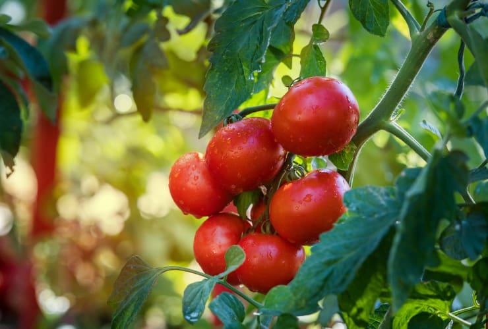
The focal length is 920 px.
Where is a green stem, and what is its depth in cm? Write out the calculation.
Location: (219, 281)
Opposite edges: (161, 267), (262, 305)
Size in pixels = √((262 - 161)² + (305 - 267)²) = 108 px
Real size ≈ 7.8 cm
Distance from the camera = focal length · real size / size in pixels = 920 · 7.8 / 108 = 66.4 cm
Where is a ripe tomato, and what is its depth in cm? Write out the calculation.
Location: (316, 117)
Opposite edges: (274, 135), (355, 99)
Size in pixels = √((355 - 274)² + (135 - 99)²) = 89 px
Real size ≈ 6.3 cm
Distance from the camera = focal length · real size / size in pixels = 920 · 6.3 / 89 = 65.1 cm
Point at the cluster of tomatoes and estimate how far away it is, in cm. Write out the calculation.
Location: (266, 174)
Opposite edges: (208, 272), (339, 81)
Size in pixels = √((339 - 208)² + (272 - 81)²) = 232 px
Real size ≈ 17.4 cm
Distance from the camera = focal length · real size / size in pixels = 920 · 17.4 / 232 = 69.0 cm
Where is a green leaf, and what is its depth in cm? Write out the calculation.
Location: (424, 220)
Opposite edges: (394, 309), (453, 151)
Size in pixels = √((453 - 394)² + (309 - 151)²) = 169 px
Real size ≈ 10.2 cm
Distance from the camera = focal length · real size / size in pixels = 920 · 10.2 / 169 = 55.5 cm
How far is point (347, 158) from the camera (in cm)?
70.2
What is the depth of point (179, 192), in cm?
73.1
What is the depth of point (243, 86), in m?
0.719
